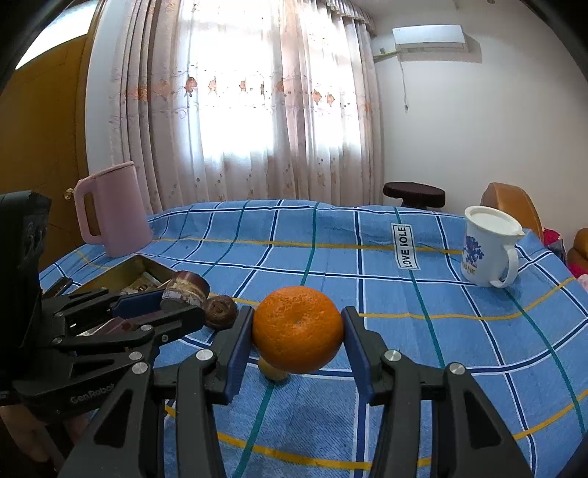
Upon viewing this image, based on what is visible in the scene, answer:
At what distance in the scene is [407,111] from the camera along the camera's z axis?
182.8 centimetres

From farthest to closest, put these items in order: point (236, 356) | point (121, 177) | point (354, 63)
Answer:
point (354, 63) > point (121, 177) > point (236, 356)

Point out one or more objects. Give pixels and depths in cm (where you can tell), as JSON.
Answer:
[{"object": "small yellow-green fruit", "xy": [272, 370]}, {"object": "pink jug", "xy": [114, 210], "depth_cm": 38.6}]

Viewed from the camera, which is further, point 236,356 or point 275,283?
point 275,283

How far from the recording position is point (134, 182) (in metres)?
0.42

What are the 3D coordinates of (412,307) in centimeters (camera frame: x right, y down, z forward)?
(13.3, 6.2, 23.0)

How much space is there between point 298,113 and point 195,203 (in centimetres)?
93.0

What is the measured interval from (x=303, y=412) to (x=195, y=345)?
0.13 metres

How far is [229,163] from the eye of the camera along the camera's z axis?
1.22m

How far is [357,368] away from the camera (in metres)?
0.08

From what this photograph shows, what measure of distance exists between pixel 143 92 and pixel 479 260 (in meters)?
1.35

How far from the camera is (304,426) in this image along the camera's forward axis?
0.416 ft

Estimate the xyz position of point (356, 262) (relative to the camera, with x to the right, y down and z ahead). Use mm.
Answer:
(90, 14, 330)

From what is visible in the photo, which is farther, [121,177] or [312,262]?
[121,177]

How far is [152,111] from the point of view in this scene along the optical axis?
2.565ft

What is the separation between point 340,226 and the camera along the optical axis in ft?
1.25

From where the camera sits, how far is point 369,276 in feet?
0.97

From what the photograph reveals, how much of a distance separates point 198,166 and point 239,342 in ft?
3.86
